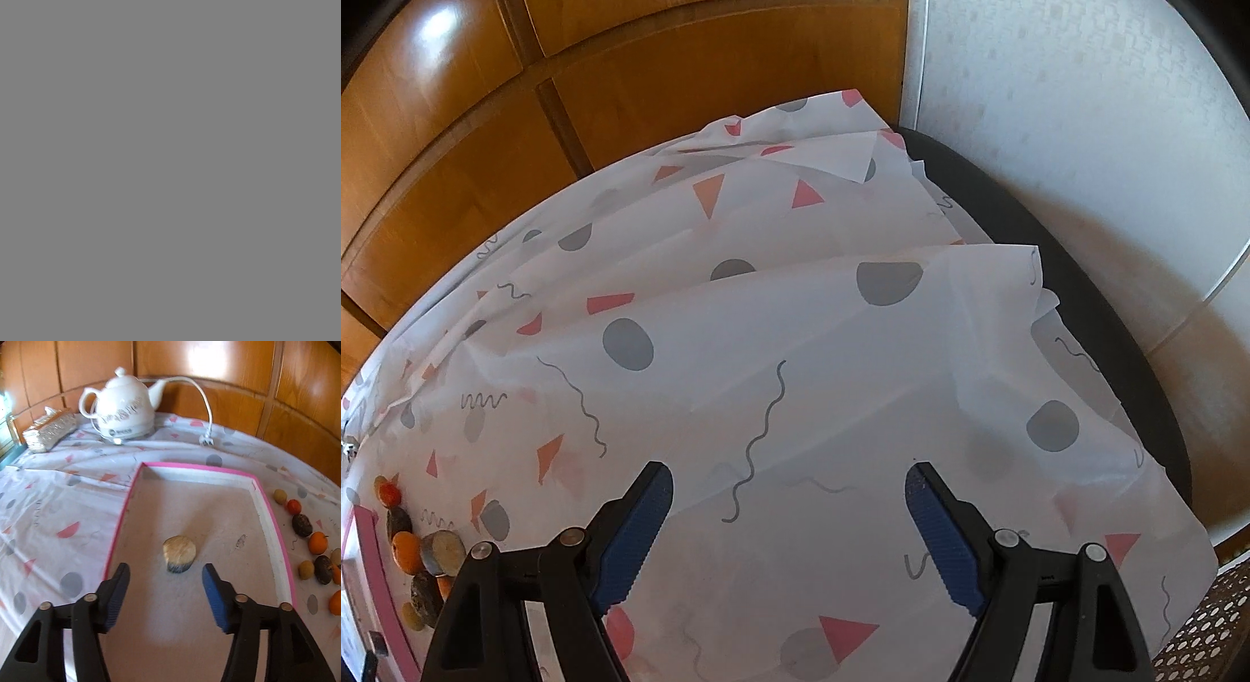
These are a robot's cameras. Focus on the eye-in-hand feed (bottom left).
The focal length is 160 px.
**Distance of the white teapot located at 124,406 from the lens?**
about 0.290 meters

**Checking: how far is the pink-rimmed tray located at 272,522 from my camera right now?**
about 0.177 meters

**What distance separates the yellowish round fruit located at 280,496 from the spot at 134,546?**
about 0.256 meters

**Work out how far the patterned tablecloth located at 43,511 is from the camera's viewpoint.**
about 0.210 meters

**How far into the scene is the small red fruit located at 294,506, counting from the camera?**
about 0.223 meters

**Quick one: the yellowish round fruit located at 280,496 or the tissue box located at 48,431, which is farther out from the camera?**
the tissue box

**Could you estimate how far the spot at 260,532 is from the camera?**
about 0.196 meters

